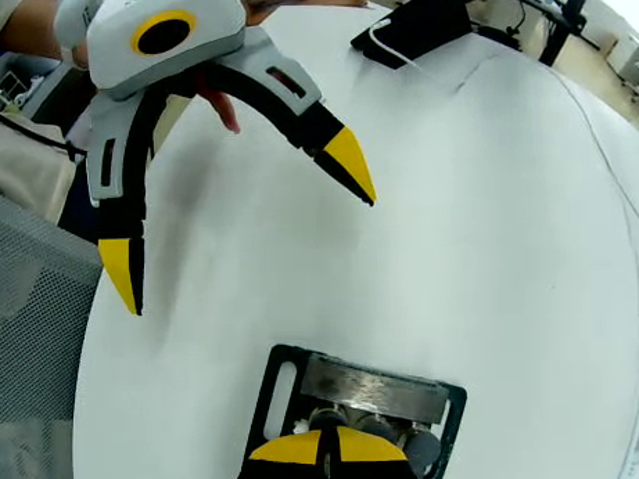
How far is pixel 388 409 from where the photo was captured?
128 mm

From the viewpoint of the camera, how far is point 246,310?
198 mm

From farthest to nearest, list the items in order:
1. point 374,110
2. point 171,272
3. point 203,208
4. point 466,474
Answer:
point 374,110 > point 203,208 > point 171,272 > point 466,474

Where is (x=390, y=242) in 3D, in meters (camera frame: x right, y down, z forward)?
(0.051, 0.002, 0.210)

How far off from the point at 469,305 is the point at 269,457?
17.2cm

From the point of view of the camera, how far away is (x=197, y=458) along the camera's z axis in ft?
0.51

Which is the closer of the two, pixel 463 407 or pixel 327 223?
pixel 463 407

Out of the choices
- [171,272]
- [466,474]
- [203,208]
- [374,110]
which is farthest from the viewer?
[374,110]

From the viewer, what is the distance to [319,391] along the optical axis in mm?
134

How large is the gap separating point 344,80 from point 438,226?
190 millimetres

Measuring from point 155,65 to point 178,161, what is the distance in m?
0.16

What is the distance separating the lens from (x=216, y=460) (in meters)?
0.15

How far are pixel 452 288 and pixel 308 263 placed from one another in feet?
0.35

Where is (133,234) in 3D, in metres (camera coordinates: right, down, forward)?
(-0.101, -0.007, 0.138)

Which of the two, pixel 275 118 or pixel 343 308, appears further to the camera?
pixel 343 308

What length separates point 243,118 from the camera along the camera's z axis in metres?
0.27

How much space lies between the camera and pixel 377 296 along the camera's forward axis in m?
0.20

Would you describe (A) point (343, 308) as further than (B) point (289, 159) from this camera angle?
No

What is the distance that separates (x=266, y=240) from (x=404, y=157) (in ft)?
0.44

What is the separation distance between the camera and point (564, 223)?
210mm

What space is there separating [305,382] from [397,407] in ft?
0.16

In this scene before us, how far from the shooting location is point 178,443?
16.1 cm

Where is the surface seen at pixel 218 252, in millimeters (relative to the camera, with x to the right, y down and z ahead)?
(-77, 8, 217)
